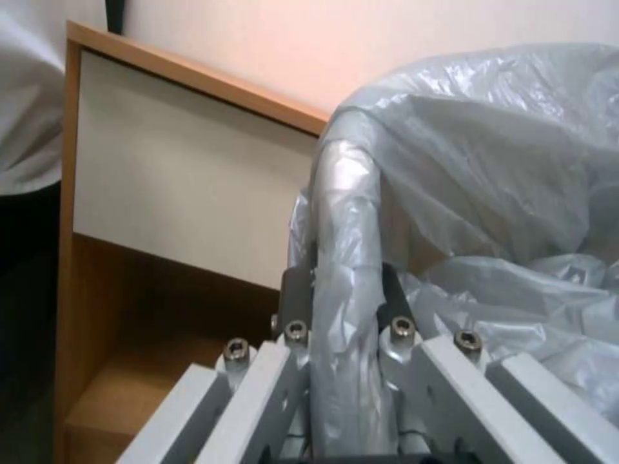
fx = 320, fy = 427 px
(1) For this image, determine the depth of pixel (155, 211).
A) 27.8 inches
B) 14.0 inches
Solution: B
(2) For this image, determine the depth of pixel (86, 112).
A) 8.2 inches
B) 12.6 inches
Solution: B
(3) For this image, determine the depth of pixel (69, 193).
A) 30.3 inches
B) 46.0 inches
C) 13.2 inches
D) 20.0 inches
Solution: C
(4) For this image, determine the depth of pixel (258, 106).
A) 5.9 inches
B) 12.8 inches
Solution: B
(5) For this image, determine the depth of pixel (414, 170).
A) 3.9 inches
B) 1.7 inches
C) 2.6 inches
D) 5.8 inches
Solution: D
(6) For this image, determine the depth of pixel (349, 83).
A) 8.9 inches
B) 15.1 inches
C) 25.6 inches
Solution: C
